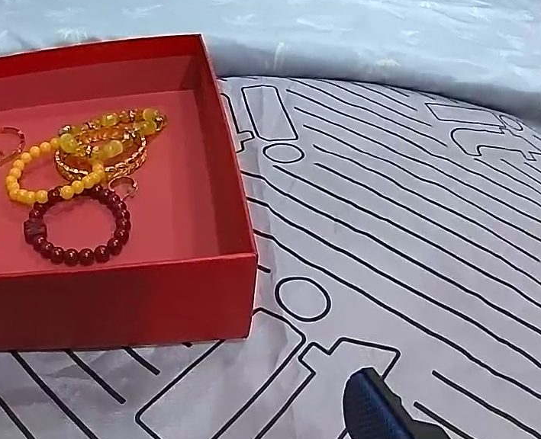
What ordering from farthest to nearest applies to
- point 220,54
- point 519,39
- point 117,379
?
point 519,39 > point 220,54 > point 117,379

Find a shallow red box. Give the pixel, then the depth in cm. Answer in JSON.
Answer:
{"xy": [30, 307], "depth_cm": 15.8}

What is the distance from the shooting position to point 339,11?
0.46 m

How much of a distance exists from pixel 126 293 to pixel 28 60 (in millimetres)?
252

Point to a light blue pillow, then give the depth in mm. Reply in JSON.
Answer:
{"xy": [304, 2], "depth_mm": 473}

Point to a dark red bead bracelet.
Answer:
[79,231]

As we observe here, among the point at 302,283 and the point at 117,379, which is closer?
the point at 117,379

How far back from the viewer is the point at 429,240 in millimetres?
254

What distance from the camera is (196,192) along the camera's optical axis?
0.27 metres

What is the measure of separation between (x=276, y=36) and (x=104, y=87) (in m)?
0.15

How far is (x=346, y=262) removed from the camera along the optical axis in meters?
0.24

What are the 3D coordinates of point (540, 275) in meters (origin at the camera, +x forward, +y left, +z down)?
(0.240, -0.159, 0.028)

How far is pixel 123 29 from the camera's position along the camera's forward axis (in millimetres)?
385

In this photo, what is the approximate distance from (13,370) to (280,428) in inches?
4.46

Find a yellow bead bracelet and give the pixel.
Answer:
(37, 181)

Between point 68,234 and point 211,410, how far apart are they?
4.93 inches

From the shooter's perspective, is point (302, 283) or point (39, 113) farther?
point (39, 113)

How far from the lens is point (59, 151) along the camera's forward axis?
0.28m

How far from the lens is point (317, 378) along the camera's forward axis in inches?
7.31

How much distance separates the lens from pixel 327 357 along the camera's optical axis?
0.634ft

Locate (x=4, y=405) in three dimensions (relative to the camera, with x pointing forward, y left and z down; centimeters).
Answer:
(15.7, 10.4, 7.6)
